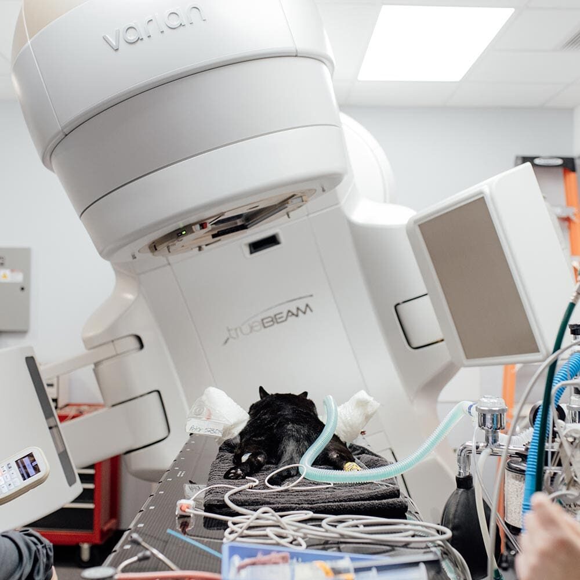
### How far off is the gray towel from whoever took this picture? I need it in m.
Around 1.69 metres.

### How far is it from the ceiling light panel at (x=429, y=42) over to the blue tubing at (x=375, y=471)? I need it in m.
Looks like 3.23 metres.

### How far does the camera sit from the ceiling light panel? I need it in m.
Roughly 4.48 metres.

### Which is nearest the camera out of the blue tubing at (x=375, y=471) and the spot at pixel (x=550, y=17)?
Looks like the blue tubing at (x=375, y=471).

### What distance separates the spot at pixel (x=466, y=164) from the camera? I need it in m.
Around 5.44 metres.

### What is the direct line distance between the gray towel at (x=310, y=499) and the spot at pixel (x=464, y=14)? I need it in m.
I'd say 3.11 metres.

